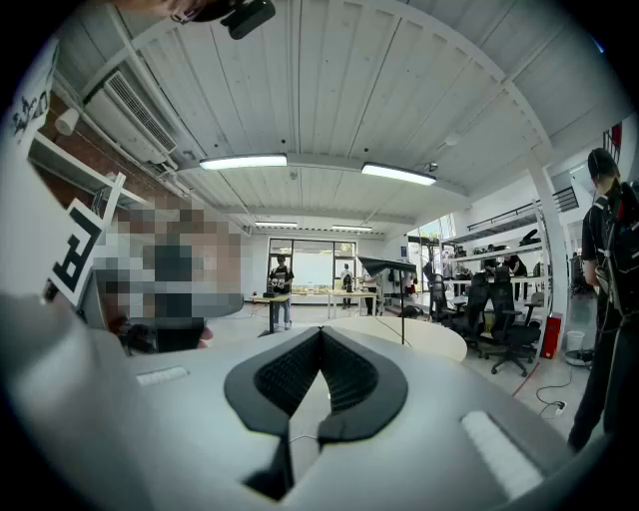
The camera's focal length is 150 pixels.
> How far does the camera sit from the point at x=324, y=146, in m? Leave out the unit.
1.52
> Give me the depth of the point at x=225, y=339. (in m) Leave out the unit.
1.76
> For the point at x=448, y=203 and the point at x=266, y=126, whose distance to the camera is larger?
point at x=448, y=203
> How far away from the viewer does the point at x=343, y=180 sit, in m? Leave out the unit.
2.18
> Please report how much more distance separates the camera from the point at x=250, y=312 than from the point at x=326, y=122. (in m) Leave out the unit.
2.03
